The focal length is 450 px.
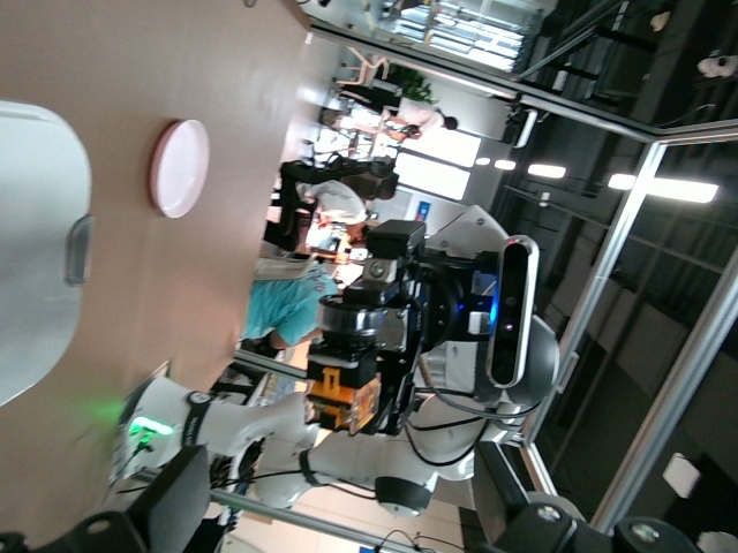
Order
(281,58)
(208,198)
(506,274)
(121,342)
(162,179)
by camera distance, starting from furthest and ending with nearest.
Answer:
(281,58)
(208,198)
(121,342)
(162,179)
(506,274)

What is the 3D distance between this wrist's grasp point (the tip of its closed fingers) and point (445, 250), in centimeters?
26.3

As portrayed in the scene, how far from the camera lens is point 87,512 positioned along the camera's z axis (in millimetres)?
856

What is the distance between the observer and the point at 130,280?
0.768 m

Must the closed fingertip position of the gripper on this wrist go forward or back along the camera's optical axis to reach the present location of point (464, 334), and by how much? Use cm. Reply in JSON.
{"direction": "forward", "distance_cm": 22.8}

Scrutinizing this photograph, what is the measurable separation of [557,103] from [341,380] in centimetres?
133.3

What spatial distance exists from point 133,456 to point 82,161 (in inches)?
30.01

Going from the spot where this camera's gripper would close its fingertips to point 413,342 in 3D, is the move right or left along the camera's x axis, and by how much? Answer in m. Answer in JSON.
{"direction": "right", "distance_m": 0.041}

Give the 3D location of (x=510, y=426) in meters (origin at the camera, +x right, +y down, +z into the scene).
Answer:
(0.191, 0.203, 0.620)

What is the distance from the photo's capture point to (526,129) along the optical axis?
1313 mm

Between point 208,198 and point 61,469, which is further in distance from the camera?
point 208,198

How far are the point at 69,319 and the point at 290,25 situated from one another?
107.2cm

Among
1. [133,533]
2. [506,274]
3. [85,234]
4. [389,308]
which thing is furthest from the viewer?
[85,234]

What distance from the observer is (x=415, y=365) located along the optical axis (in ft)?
1.125

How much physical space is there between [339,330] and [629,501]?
3.525 ft

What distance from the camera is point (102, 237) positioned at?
0.653 metres

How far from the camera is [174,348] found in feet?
3.430

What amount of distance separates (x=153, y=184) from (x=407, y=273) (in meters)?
0.581

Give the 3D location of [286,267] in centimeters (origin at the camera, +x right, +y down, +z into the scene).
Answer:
(-40.2, -6.3, 208.4)

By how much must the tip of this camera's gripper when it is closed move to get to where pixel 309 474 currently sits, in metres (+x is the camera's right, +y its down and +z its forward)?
(-0.111, 0.308, 0.689)

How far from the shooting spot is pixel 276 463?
0.879 m

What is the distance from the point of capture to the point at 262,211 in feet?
4.723

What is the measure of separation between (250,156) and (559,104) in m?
0.914

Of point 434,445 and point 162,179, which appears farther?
point 162,179

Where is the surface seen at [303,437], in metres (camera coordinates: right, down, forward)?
(-0.142, 0.322, 0.921)

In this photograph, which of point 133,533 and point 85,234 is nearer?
point 133,533

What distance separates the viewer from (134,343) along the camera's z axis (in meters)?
0.844
